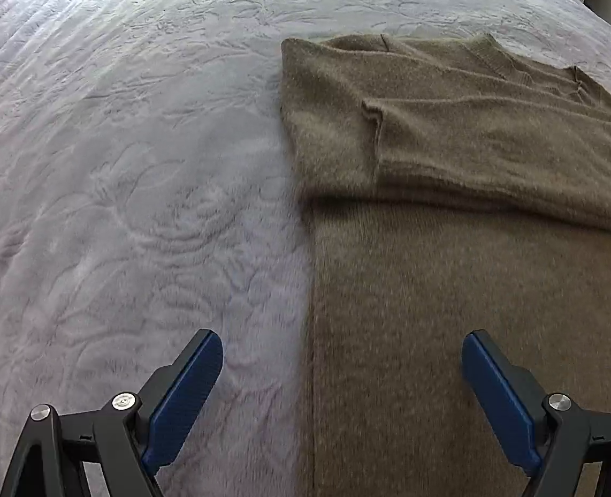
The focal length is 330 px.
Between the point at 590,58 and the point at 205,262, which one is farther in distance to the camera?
the point at 590,58

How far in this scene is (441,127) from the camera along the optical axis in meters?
0.177

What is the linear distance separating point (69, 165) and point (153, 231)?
111 millimetres

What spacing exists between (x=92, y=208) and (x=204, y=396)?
0.137 m

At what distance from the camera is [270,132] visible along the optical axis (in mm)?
191

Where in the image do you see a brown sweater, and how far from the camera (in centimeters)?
(472,209), 14.6 centimeters

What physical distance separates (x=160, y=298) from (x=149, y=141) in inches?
4.44

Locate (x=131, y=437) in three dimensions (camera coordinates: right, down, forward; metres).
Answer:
(-0.043, 0.045, 0.061)

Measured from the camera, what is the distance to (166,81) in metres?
0.227

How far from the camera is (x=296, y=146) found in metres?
0.171

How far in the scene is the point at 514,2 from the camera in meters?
0.310

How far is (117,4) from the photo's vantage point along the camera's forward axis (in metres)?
0.381

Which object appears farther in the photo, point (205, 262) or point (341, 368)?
point (205, 262)

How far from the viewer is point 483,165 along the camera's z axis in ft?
0.521

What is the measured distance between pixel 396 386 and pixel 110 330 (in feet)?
0.407

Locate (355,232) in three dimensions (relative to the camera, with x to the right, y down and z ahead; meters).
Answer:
(0.022, -0.007, 0.142)

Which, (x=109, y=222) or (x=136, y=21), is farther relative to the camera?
(x=136, y=21)

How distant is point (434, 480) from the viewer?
3.51 inches

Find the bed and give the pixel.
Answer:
(97, 171)
